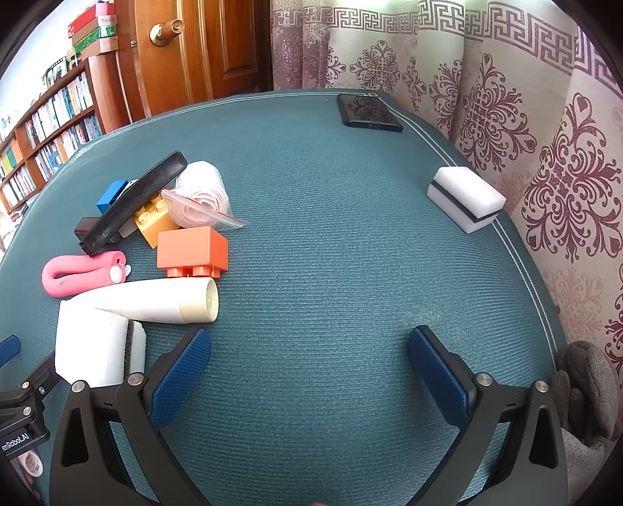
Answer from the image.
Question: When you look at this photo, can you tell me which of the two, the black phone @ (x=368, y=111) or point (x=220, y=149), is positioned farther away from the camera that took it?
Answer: The black phone @ (x=368, y=111) is more distant.

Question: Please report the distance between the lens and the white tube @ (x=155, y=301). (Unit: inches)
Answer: Roughly 3.9in from the viewpoint.

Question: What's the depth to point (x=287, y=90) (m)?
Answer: Roughly 0.403m.

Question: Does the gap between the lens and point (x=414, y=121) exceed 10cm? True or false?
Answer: True

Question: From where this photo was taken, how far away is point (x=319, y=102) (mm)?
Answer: The depth is 337mm.

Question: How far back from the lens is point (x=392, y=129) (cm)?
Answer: The camera is 25.9cm from point (x=392, y=129).

